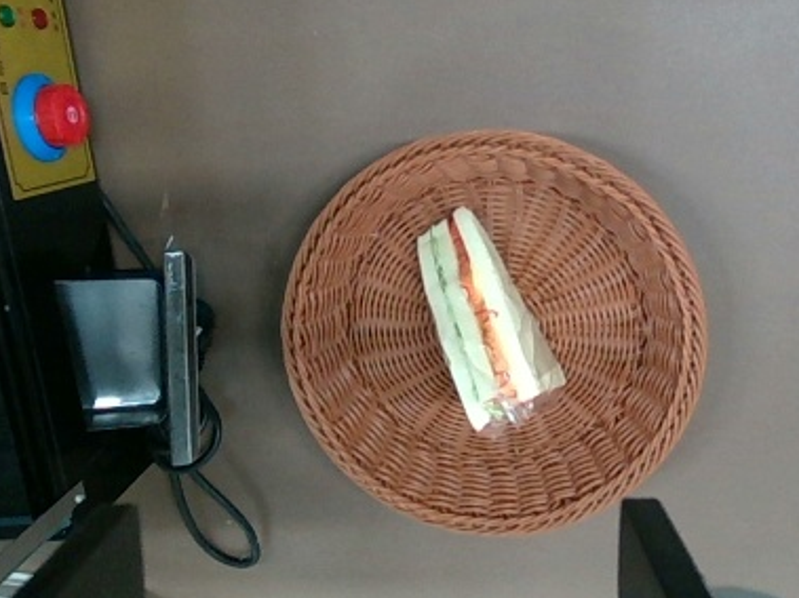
<question>Do you know how wide the basket is?</question>
<answer>29.2 centimeters</answer>
<question>Find the depth of the basket.</question>
<answer>58.7 centimeters</answer>
